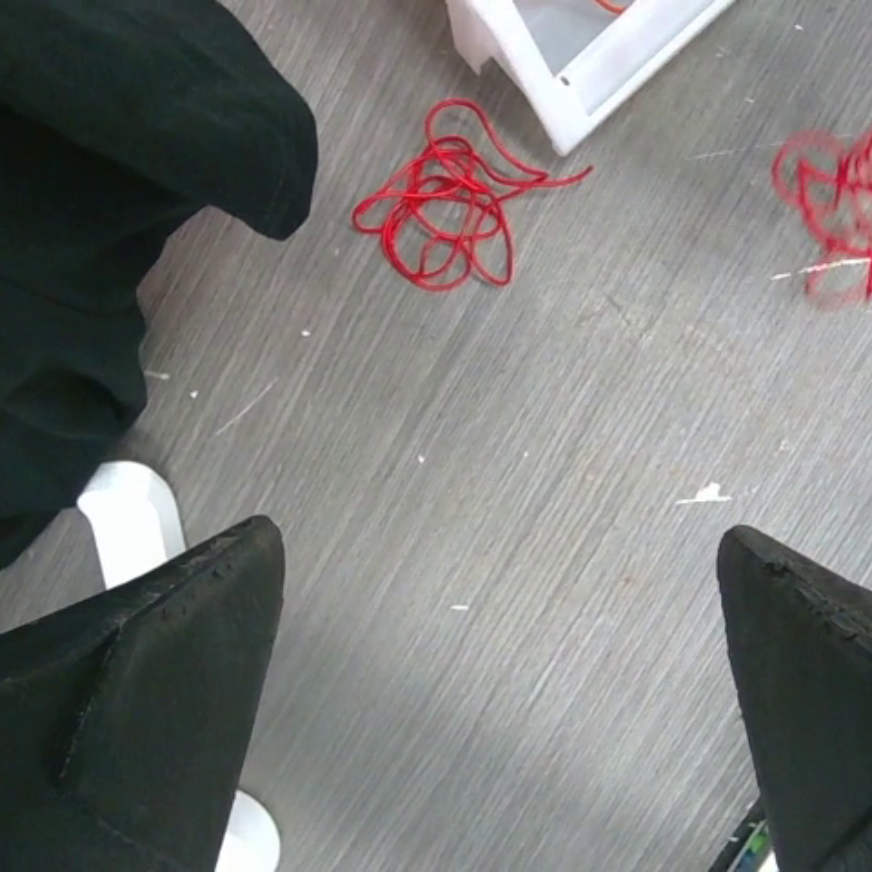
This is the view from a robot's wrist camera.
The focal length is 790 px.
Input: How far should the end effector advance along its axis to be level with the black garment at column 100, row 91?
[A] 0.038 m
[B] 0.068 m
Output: [B]
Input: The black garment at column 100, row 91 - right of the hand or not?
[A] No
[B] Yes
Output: [A]
